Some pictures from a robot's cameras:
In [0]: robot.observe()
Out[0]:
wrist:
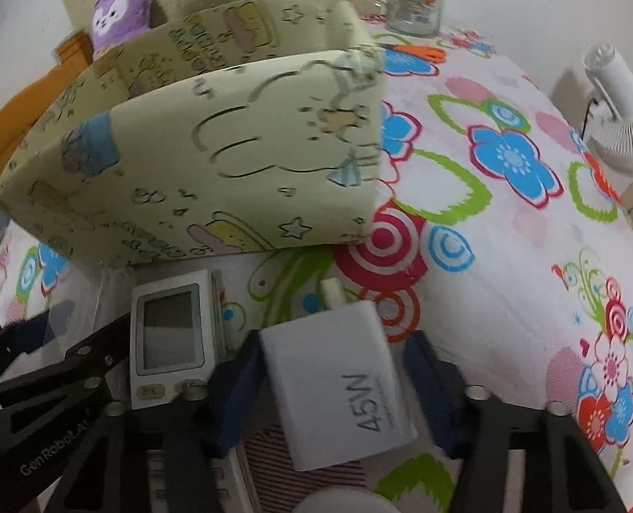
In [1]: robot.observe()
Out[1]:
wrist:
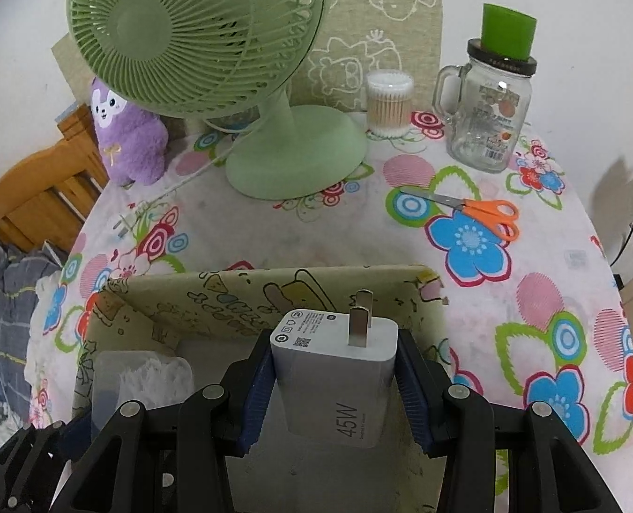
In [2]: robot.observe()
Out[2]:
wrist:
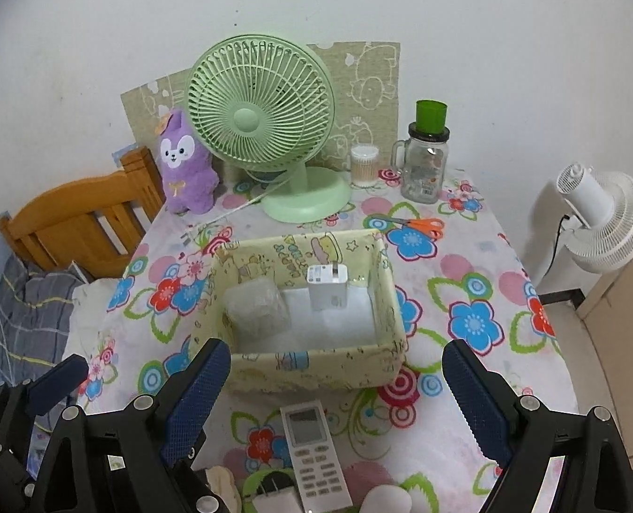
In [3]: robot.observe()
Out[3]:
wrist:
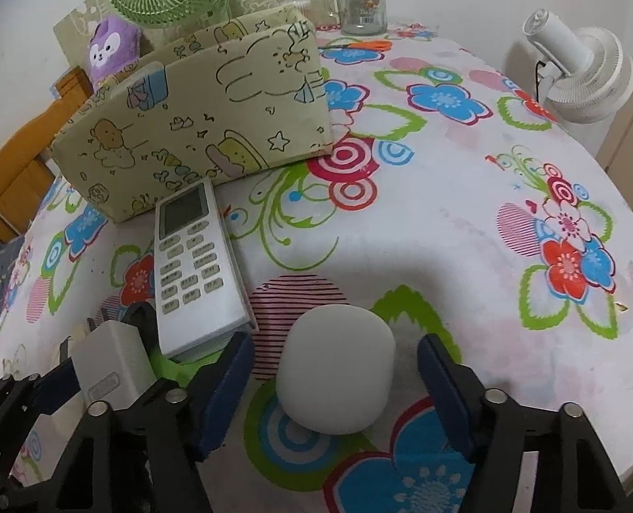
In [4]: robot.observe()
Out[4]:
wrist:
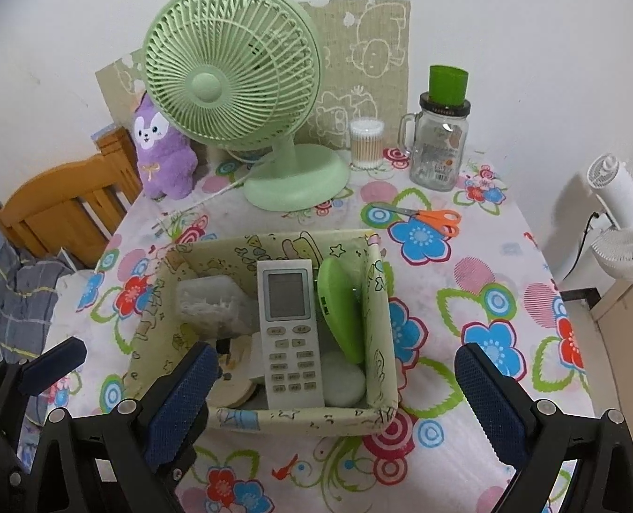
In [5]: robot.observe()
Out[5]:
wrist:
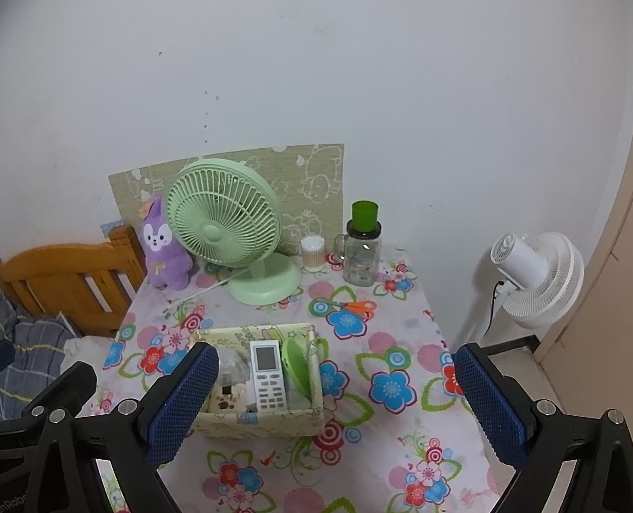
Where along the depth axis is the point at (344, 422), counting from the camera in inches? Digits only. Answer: 15.5
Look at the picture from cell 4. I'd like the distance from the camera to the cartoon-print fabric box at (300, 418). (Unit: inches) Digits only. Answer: 5.9
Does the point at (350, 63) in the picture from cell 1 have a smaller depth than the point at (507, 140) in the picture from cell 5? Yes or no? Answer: yes
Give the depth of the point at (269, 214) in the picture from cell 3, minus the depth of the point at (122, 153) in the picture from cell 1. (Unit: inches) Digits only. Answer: -5.5
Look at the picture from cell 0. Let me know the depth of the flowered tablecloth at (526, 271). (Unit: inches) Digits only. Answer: 5.0
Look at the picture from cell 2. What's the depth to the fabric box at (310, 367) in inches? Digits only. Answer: 9.1
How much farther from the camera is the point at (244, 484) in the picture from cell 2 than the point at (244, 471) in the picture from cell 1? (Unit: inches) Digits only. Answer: 2.6
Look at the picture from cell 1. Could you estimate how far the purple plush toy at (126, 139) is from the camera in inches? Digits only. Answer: 12.1
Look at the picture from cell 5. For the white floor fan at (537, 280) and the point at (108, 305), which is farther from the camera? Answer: point at (108, 305)
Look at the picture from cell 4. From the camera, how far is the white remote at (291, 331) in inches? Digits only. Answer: 8.4
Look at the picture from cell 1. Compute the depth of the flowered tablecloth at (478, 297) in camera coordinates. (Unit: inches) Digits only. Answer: 8.1
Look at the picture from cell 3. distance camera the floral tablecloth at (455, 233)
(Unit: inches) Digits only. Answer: 5.8
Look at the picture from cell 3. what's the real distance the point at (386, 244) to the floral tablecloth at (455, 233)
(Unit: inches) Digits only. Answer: 1.6
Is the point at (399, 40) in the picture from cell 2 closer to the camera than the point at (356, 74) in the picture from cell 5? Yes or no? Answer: yes
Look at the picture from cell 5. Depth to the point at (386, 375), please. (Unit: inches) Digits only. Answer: 18.0
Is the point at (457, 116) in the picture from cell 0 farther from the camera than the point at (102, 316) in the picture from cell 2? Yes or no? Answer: no
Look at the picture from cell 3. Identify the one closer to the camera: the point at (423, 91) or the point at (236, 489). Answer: point at (236, 489)
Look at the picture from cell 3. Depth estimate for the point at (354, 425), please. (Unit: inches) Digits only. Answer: 3.7
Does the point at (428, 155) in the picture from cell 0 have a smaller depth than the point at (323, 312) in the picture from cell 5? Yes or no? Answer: yes
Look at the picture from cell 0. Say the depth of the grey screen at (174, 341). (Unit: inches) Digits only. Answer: 4.3
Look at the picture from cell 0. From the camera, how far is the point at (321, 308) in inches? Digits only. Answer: 5.2
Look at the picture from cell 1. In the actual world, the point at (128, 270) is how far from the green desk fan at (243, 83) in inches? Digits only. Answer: 9.6
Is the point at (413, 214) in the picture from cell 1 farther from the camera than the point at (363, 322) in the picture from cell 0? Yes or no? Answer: yes
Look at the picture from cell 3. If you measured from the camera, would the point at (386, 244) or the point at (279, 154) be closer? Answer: point at (386, 244)
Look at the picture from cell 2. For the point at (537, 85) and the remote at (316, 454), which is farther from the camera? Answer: point at (537, 85)
